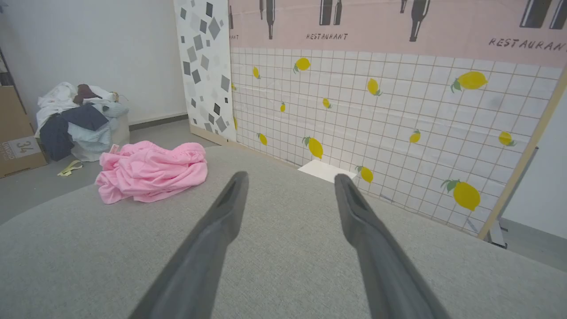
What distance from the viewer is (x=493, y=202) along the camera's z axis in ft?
2.176

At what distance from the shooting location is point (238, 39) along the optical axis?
1093mm

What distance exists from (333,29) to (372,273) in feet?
2.988

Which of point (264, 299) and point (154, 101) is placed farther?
point (154, 101)

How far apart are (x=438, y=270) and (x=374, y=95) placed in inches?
26.01

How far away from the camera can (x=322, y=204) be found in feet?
1.233

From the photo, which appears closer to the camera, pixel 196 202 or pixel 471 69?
pixel 196 202

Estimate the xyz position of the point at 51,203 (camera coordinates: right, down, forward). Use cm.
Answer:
(-40.8, 8.0, 36.7)

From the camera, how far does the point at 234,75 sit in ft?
3.932

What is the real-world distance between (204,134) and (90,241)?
1.389 metres

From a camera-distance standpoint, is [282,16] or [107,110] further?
[107,110]

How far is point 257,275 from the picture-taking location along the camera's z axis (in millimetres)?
247

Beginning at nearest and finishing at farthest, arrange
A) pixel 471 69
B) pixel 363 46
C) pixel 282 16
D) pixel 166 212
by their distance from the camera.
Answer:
1. pixel 166 212
2. pixel 471 69
3. pixel 363 46
4. pixel 282 16

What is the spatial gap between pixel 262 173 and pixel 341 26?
65.0 centimetres

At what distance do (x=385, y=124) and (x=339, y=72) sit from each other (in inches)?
10.50

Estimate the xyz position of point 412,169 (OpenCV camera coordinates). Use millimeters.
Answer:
(469, 40, 790)

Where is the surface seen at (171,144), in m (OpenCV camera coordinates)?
(-0.778, -0.096, 1.516)

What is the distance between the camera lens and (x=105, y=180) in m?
0.383

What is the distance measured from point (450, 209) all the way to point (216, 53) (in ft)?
4.313

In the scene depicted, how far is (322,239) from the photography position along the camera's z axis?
0.300 metres

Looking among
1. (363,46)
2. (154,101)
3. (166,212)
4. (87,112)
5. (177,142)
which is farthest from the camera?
(154,101)

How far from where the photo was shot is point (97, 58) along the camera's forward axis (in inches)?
55.85

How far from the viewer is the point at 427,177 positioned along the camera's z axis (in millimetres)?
766
